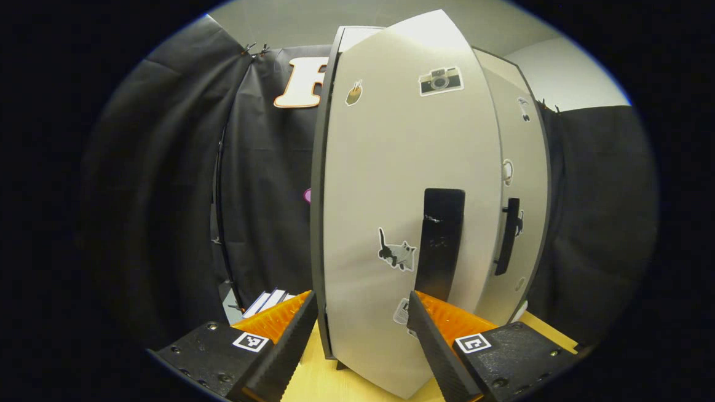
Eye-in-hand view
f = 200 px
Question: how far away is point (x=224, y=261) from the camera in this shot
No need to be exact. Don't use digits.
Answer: twenty-four inches

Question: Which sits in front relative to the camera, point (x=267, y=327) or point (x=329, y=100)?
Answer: point (x=267, y=327)

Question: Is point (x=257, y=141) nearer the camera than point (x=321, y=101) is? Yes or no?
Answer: no

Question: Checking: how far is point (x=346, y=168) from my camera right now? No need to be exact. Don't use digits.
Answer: ten inches

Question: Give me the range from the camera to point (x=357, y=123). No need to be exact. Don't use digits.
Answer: ten inches

